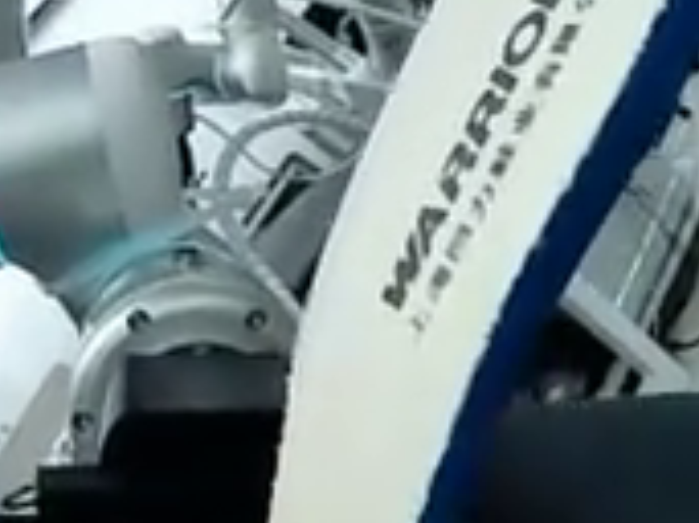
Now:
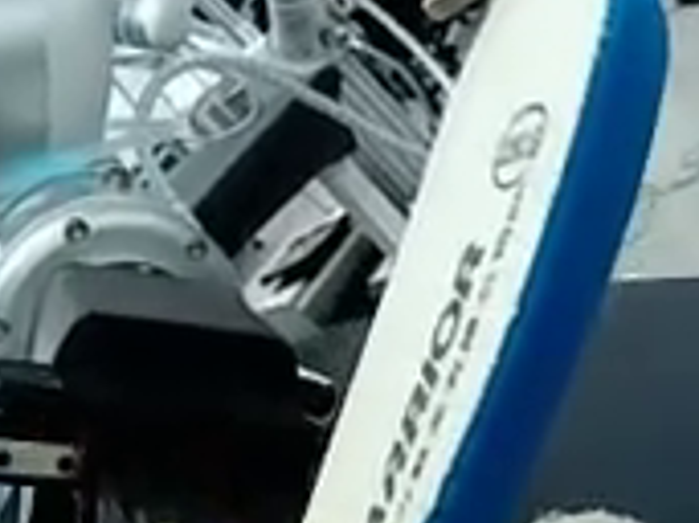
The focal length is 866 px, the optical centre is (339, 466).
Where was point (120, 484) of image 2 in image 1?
moved
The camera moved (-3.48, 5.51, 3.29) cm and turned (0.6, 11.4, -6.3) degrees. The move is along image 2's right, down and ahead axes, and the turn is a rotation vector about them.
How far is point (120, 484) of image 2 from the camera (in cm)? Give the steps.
Match in image 1: it moved, so can't triangulate
Depth by eye: about 18.3 cm
